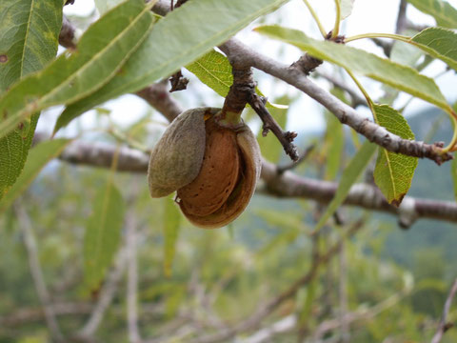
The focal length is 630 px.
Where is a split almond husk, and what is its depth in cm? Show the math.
Location: (213, 168)
Endpoints: (179, 115), (233, 219)
Span in pixels = √((233 - 179)² + (219 - 115)²) = 117 px
Physical span ≈ 4.2 cm
Depth = focal length × physical span / span in pixels = 630 × 4.2 / 117 = 22.6 cm
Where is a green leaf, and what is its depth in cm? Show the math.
Location: (363, 64)
Endpoints: (258, 28), (448, 106)
Span in pixels = √((448 - 258)² + (106 - 28)²) = 205 px
Physical span ≈ 5.8 cm
Depth = focal length × physical span / span in pixels = 630 × 5.8 / 205 = 17.8 cm
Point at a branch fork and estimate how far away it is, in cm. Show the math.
Location: (258, 105)
Endpoints: (232, 65), (298, 158)
Span in pixels = √((298 - 232)² + (158 - 65)²) = 114 px
Physical span ≈ 3.8 cm
Depth = focal length × physical span / span in pixels = 630 × 3.8 / 114 = 21.0 cm
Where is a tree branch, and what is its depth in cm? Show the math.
Location: (333, 103)
Endpoints: (223, 44), (442, 162)
Span in pixels = √((442 - 223)² + (162 - 44)²) = 249 px
Physical span ≈ 7.6 cm
Depth = focal length × physical span / span in pixels = 630 × 7.6 / 249 = 19.2 cm
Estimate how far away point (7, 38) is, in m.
0.209
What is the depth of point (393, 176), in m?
0.236
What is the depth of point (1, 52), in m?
0.206
